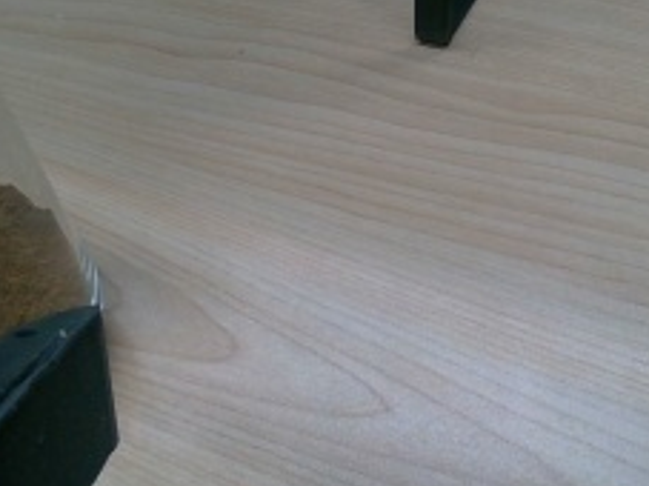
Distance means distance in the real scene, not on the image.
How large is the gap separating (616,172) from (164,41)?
0.584 ft

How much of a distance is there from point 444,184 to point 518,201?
2.2 cm

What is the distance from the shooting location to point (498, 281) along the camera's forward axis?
15.7 cm

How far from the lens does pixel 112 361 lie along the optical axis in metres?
0.149

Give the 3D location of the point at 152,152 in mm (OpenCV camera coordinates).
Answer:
(-55, -29, 206)

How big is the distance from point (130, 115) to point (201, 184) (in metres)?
0.049

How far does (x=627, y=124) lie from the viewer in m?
0.197

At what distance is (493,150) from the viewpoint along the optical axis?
19.3 cm

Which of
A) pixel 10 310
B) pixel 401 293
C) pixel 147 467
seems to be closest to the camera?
pixel 10 310

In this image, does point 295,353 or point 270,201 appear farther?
point 270,201

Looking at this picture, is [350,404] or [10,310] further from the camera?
[350,404]

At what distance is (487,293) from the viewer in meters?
0.155

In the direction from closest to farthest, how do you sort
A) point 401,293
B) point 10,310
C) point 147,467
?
point 10,310, point 147,467, point 401,293

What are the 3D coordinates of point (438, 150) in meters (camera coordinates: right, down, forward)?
(0.036, -0.029, 0.196)

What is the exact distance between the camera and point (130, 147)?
20.9cm

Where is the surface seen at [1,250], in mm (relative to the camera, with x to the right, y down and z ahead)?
(-56, 1, 110)

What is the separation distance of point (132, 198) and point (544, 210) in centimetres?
12.1

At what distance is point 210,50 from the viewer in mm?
249

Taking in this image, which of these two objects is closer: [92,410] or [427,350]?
[92,410]

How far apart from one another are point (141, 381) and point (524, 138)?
0.135 m

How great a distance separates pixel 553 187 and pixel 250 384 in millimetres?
104

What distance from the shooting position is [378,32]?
0.248 meters

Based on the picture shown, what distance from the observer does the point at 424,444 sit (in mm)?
128
